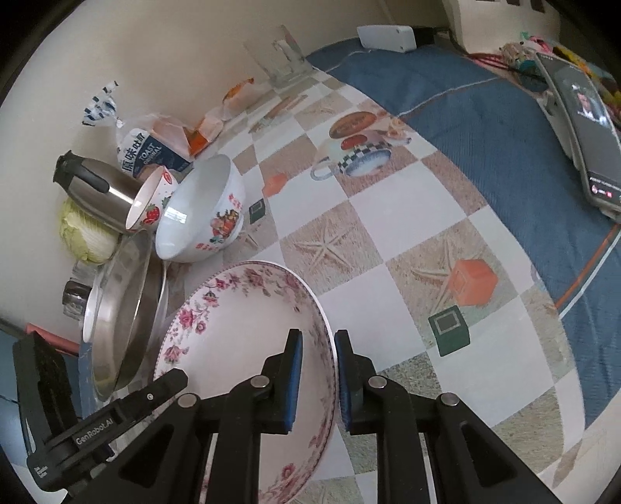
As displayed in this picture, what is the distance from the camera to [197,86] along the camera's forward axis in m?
0.35

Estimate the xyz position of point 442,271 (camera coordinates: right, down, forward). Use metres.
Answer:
(0.077, -0.001, 0.128)

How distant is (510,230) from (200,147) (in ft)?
1.52

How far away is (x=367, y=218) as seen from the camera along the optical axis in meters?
0.16

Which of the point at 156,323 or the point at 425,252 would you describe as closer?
the point at 425,252

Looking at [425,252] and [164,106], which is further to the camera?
[164,106]

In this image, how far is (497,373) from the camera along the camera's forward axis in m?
0.09

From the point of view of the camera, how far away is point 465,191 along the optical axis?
0.13 metres

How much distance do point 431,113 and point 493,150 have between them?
0.07 metres

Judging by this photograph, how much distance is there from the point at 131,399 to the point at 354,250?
18.9 centimetres

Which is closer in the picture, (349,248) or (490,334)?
(490,334)

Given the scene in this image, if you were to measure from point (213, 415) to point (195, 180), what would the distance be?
0.24 m

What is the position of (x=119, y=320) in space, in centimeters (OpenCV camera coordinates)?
(-30.1, 7.2, 27.1)

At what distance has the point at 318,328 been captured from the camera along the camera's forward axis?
4.98 inches

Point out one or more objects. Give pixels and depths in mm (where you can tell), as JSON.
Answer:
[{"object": "cabbage", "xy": [87, 237]}, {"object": "checked desk", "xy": [388, 217], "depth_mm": 156}, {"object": "steel kettle", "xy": [93, 190]}, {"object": "floral bowl", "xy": [248, 349], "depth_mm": 163}, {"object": "smaller strawberry bowl", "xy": [150, 202], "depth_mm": 251}]

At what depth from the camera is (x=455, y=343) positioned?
0.365ft

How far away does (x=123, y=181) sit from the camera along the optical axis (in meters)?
0.38

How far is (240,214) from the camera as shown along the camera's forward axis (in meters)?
0.20
